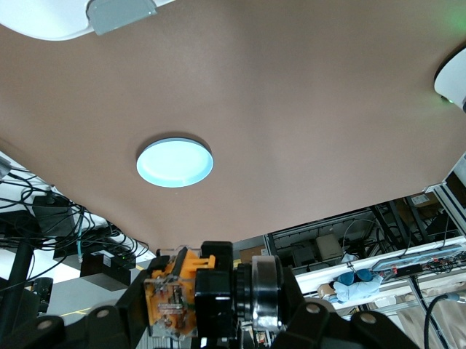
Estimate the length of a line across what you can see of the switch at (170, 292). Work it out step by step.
Real size ≈ 2.5 cm
Edges: (144, 285), (193, 298)
Size in the image = √((193 - 144)² + (298 - 285)²) = 51 px
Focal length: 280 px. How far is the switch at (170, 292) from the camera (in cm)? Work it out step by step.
Distance from the camera = focal length × real size / size in the image = 280 × 2.5 / 51 = 13.7 cm
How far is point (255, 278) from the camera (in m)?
0.13
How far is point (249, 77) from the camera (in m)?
0.54
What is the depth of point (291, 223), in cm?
116.0
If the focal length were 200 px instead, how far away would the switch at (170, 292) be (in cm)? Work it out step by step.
Distance from the camera = focal length × real size / size in the image = 200 × 2.5 / 51 = 9.8 cm
